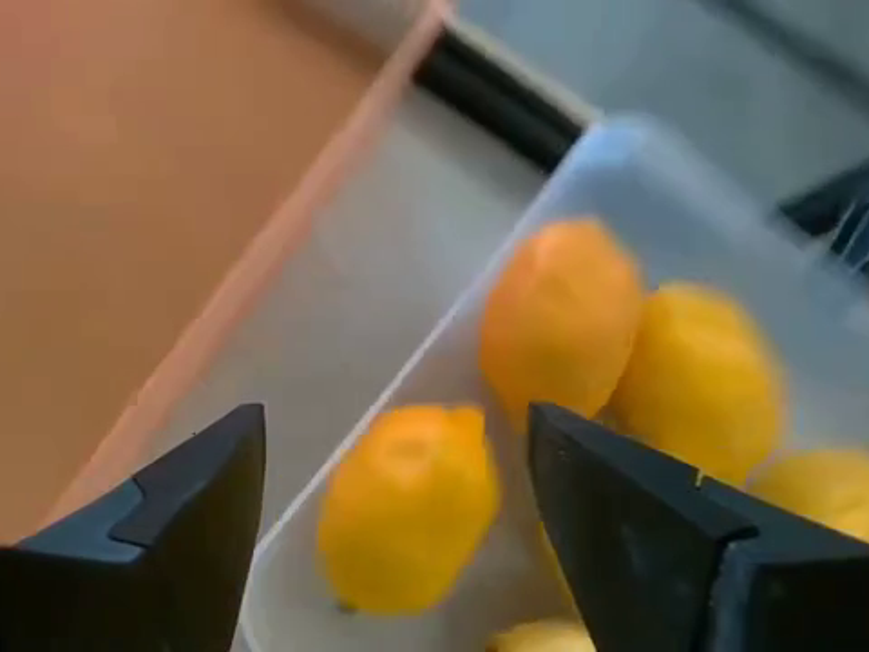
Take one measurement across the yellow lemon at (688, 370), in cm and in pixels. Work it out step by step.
Physical size ≈ 5.2 cm
Edges: (636, 344), (784, 418)
Size in pixels = √((784 − 636)² + (418 − 344)²) = 165 px
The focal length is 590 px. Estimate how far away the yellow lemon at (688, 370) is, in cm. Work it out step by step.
Distance from the camera = focal length × physical size / size in pixels = 590 × 5.2 / 165 = 18.6 cm
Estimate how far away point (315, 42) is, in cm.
24.7
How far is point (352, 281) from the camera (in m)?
0.23
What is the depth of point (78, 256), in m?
0.22
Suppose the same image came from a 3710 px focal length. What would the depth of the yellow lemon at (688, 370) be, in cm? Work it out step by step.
Distance from the camera = focal length × physical size / size in pixels = 3710 × 5.2 / 165 = 116.9 cm
